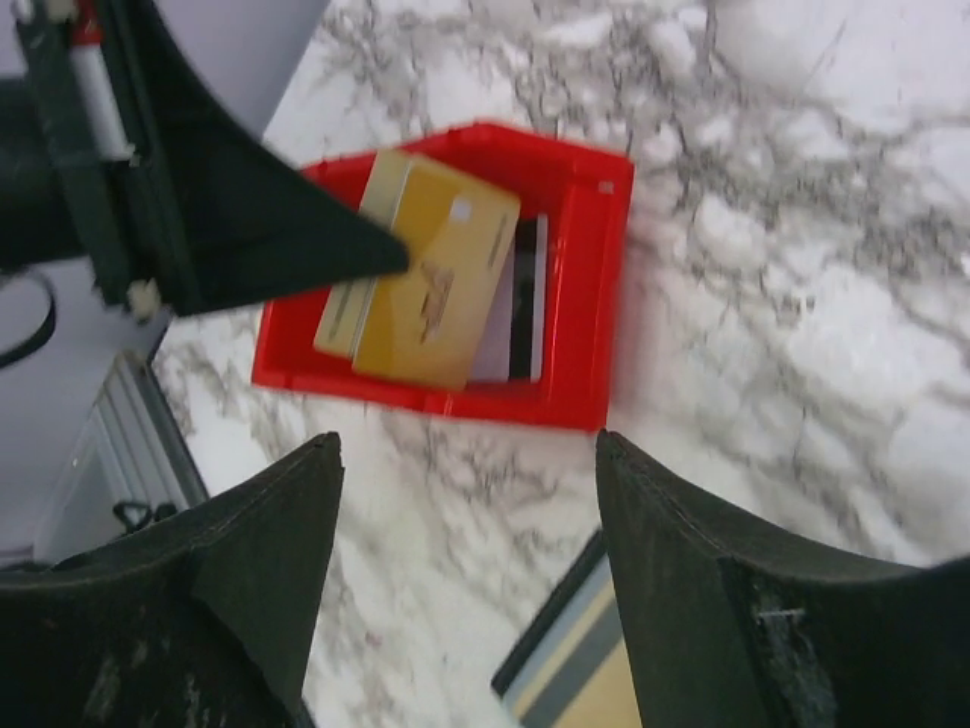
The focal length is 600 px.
- How far laterally do the gripper fingers have to travel to be aligned with the yellow card at (452,220) (mm)?
- left by 9 mm
- Measured only along the gripper's pointing direction, how far away from the fingertips is the yellow card at (452,220)?
Options: 124 mm | 220 mm
- 124 mm
